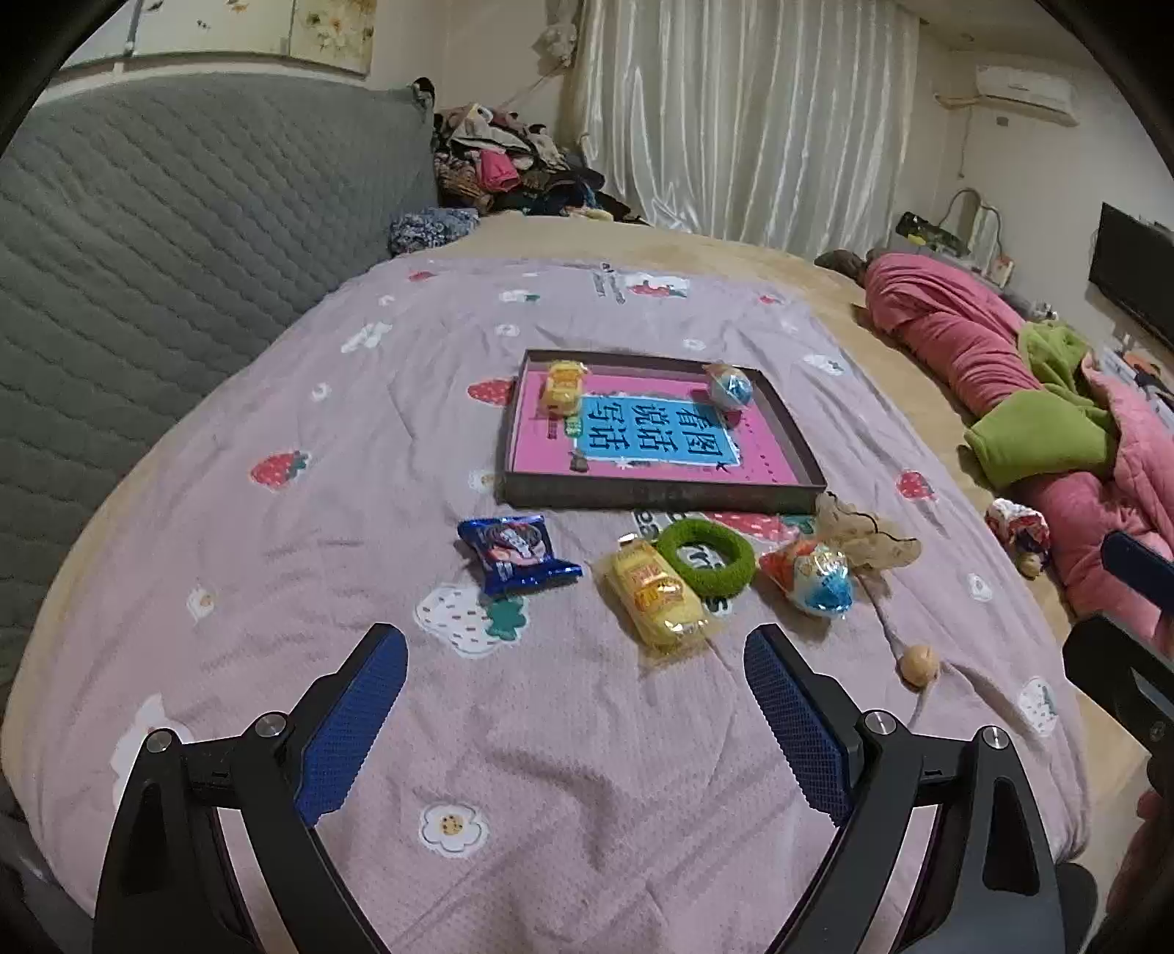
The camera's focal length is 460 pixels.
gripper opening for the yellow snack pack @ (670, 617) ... 43 millimetres
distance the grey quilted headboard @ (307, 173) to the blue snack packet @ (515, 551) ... 974 millimetres
